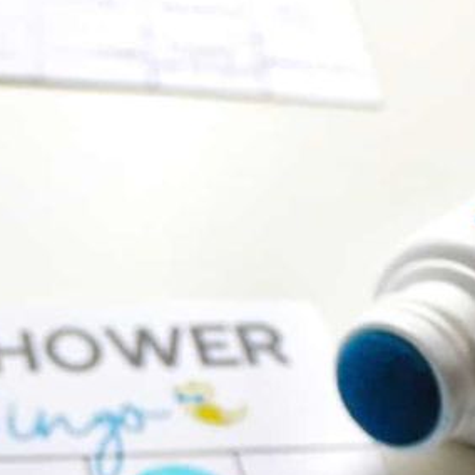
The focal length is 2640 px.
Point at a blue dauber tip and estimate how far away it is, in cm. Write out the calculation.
Pixel: (388, 387)
Edges: (353, 333), (425, 440)
Apparent span = sqrt((425 - 353)^2 + (440 - 333)^2) = 129 px
Actual span ≈ 2.0 cm
Distance from the camera = focal length * actual span / apparent span = 2640 * 2.0 / 129 = 40.9 cm
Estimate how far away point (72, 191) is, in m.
0.459
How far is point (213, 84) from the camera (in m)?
0.483
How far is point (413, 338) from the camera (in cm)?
39.3
